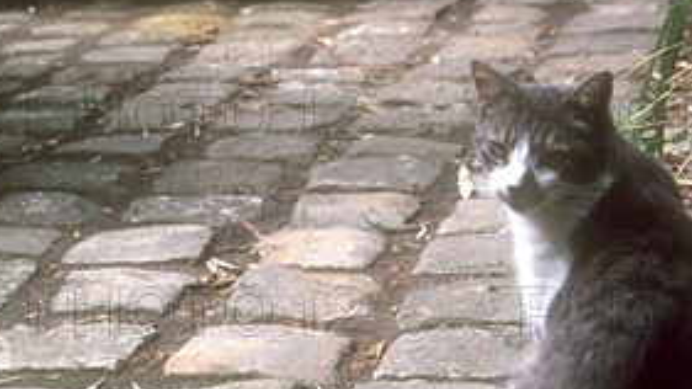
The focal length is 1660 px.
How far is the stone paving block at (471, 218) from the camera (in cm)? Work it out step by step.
Opposite edges: (438, 227), (507, 222)
Real size ≈ 20.2 cm
Size in pixels = √((507 - 438)² + (227 - 222)²) = 69 px
Depth = focal length · real size / size in pixels = 1660 · 20.2 / 69 = 486.0 cm
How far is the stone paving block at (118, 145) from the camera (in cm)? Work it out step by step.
Opposite edges: (60, 146), (163, 146)
Real size ≈ 35.4 cm
Size in pixels = 163 - 60 = 103 px
Depth = focal length · real size / size in pixels = 1660 · 35.4 / 103 = 570.5 cm
